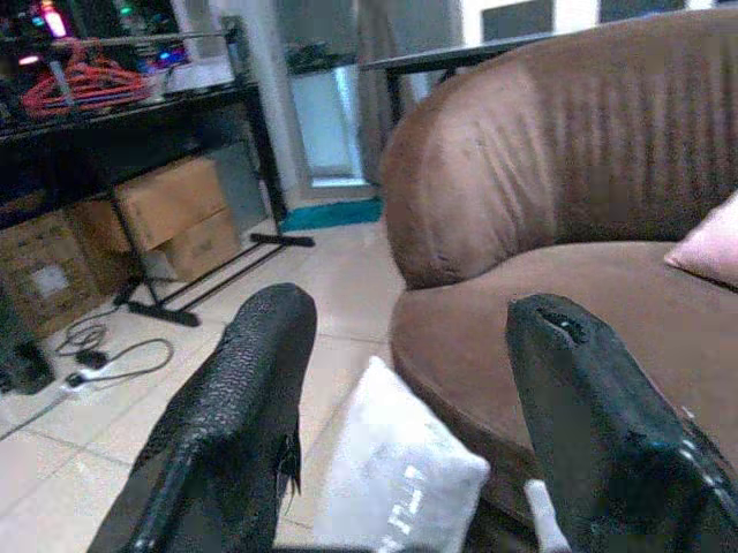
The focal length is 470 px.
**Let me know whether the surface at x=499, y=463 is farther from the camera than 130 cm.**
No.

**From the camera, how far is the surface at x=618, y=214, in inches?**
Approximately 33.1 in.

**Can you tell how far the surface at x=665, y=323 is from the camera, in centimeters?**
Approximately 56.9 cm.

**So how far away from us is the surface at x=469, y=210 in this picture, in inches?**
Approximately 30.7 in.

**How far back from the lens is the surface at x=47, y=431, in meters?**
Approximately 1.205 m.

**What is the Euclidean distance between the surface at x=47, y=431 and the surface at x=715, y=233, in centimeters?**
Approximately 149.7 cm.

